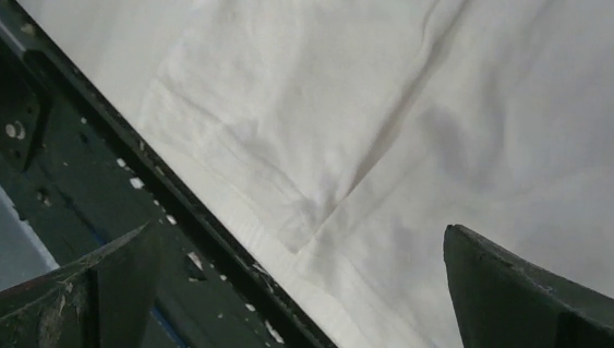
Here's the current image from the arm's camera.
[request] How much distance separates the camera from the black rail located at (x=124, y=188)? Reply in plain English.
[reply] The camera is separated from the black rail located at (x=124, y=188) by 30.1 cm.
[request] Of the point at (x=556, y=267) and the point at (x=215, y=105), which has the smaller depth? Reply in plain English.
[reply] The point at (x=556, y=267) and the point at (x=215, y=105) differ in depth, and the closer of them is the point at (x=556, y=267).
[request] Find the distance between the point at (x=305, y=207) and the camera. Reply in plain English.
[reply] In this image, the depth of the point at (x=305, y=207) is roughly 22.0 cm.
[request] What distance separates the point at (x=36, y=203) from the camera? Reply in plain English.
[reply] The range from the camera to the point at (x=36, y=203) is 35.4 cm.
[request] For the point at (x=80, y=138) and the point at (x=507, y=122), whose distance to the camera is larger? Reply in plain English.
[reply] Comparing the point at (x=507, y=122) and the point at (x=80, y=138), the more distant object is the point at (x=80, y=138).
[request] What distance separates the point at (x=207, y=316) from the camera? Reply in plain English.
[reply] The distance between the lens and the point at (x=207, y=316) is 27.7 cm.
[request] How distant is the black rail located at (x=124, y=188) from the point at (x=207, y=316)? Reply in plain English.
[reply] As the crow flies, the point at (x=207, y=316) to the black rail located at (x=124, y=188) is 9.7 cm.
